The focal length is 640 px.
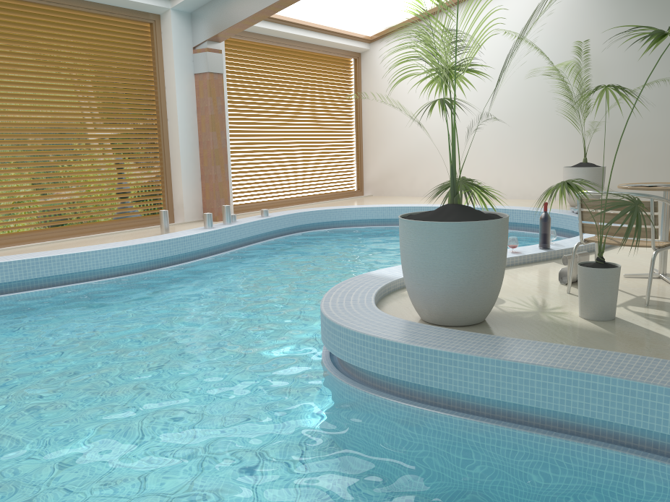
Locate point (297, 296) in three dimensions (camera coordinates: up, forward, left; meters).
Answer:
(-0.41, 5.82, 0.34)

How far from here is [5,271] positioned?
6.16 meters

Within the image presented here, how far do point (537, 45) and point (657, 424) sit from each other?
1012cm

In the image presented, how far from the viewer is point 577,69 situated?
10.5 metres

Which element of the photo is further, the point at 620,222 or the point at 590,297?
the point at 620,222

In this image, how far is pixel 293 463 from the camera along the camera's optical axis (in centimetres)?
275

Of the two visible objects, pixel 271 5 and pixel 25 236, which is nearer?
pixel 25 236

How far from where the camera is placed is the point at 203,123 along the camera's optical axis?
31.4 feet

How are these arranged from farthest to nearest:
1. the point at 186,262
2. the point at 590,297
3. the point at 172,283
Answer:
1. the point at 186,262
2. the point at 172,283
3. the point at 590,297

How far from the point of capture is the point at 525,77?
38.3 ft

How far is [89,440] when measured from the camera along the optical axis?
303cm

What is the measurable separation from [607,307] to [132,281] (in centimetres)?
474

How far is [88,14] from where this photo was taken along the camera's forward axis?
861 centimetres

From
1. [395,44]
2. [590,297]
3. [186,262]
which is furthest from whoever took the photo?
[395,44]

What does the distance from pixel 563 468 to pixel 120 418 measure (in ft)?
6.98

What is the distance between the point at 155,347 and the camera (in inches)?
174

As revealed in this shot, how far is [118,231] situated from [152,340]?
4.68 meters

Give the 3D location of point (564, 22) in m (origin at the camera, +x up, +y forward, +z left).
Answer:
(3.99, 11.15, -3.99)

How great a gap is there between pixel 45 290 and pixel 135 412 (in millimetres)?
3621

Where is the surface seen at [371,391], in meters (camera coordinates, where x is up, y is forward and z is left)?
(-0.77, 3.49, -0.20)

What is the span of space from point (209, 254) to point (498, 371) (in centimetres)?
576

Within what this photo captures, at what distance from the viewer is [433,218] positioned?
12.5 feet

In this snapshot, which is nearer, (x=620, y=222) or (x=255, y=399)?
(x=255, y=399)
